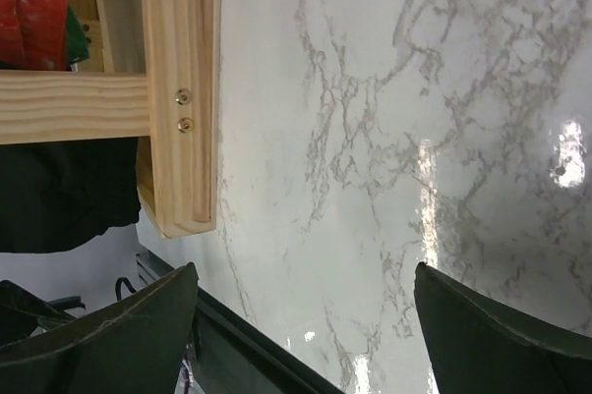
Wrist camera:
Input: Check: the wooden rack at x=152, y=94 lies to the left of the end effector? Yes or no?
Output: yes
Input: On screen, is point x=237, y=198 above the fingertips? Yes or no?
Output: yes
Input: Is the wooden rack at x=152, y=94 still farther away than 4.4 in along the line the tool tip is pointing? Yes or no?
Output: yes
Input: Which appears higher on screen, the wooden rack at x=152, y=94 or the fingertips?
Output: the wooden rack at x=152, y=94
